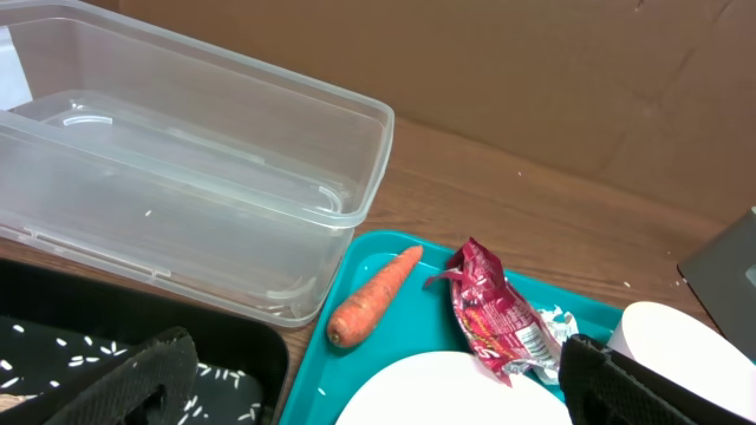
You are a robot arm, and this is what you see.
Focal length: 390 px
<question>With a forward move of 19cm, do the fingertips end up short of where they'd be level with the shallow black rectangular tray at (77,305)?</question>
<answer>no</answer>
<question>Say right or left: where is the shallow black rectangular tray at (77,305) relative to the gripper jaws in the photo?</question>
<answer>left</answer>
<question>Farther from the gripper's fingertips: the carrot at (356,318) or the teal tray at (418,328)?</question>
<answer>the teal tray</answer>
